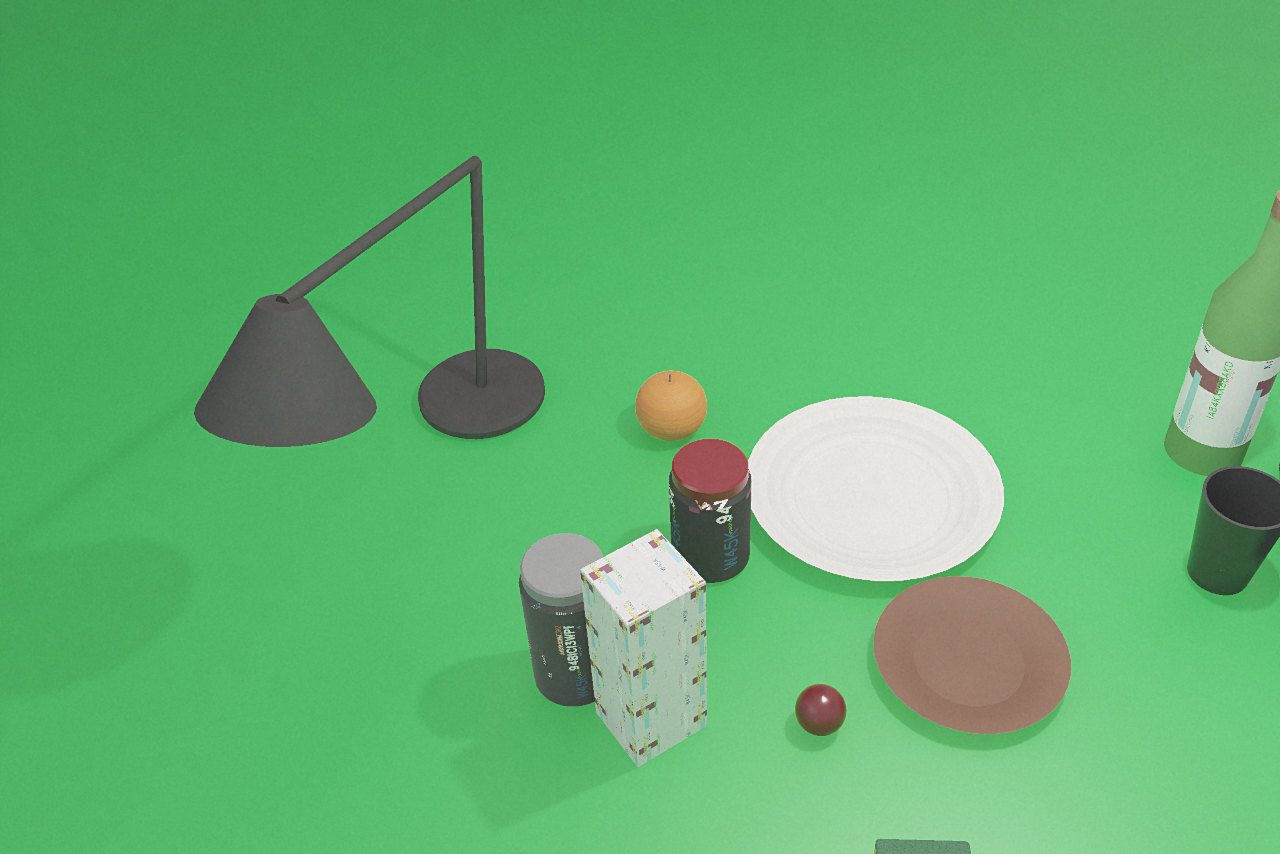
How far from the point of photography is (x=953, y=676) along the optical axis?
1113 millimetres

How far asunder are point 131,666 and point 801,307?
2.655 ft

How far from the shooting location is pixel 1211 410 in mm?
1225

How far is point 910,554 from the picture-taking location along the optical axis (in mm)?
1209

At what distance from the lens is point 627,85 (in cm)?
189.0

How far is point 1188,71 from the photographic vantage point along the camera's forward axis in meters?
1.85

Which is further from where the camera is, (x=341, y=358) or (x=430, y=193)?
(x=430, y=193)

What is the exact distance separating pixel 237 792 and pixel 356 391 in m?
0.35

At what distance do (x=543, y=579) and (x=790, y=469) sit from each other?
0.37 m

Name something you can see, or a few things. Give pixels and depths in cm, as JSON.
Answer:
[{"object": "ball", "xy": [820, 709], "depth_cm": 105.3}, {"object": "jar", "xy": [711, 508], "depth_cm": 112.8}]

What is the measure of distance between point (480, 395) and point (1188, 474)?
2.386ft

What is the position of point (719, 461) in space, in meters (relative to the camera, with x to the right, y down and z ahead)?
(0.071, 0.031, 1.143)

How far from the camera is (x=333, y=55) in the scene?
2.00 metres

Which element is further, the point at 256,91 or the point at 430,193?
the point at 256,91

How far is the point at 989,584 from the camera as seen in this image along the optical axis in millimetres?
1167

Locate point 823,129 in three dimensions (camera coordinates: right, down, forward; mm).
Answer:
(253, -411, 1778)

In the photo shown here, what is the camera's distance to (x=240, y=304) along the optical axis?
5.070 ft

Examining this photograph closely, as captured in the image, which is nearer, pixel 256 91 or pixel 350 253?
pixel 350 253
